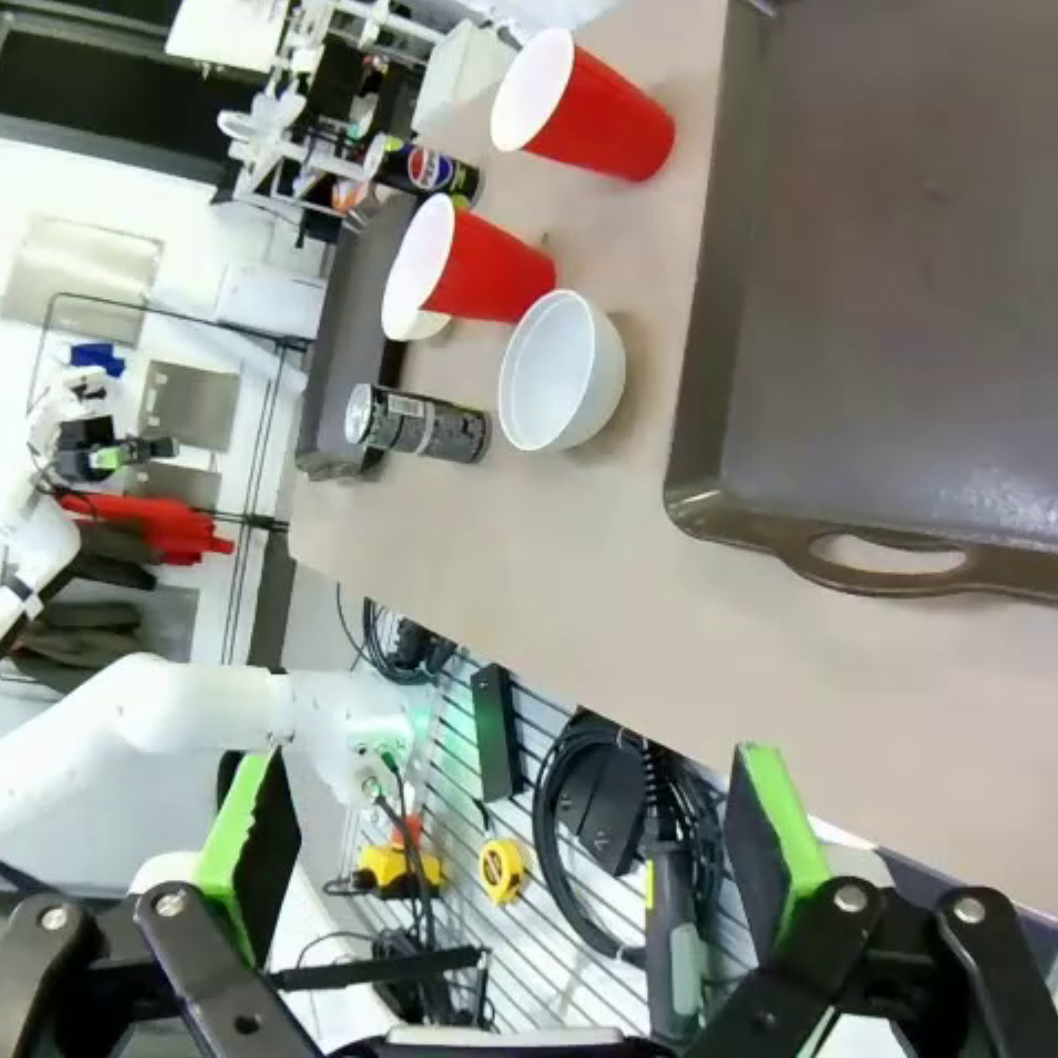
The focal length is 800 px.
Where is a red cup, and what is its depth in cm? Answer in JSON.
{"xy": [564, 109], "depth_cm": 46.3}
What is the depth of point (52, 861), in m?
3.45
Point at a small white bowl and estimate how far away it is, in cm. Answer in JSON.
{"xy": [548, 353], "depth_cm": 58.1}
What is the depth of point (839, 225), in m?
0.38
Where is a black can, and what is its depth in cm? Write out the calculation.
Pixel: (391, 420)
Edge pixels: (347, 412), (487, 436)
Size in the image = √((487 − 347)² + (436 − 412)²) = 142 px
True size ≈ 12.1 cm
Depth = focal length × true size / size in the image = 800 × 12.1 / 142 = 68.2 cm
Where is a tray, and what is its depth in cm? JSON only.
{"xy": [939, 347], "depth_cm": 32.7}
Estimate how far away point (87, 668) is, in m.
3.52
